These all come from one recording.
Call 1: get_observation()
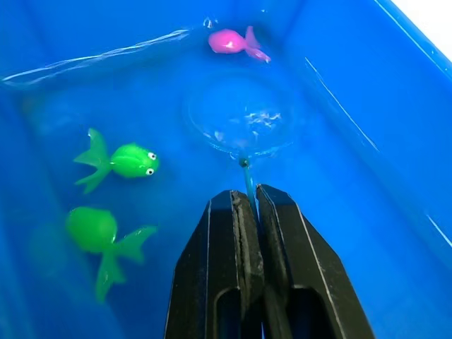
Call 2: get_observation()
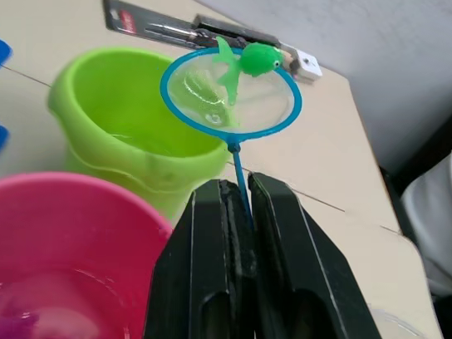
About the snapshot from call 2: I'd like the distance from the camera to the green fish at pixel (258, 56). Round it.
about 19 centimetres
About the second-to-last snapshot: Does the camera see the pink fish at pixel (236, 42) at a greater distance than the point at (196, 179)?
yes
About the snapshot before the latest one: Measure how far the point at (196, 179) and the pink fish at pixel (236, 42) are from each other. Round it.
about 9 centimetres
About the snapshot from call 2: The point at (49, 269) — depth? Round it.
about 19 centimetres
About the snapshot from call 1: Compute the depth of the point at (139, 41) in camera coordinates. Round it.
about 16 centimetres
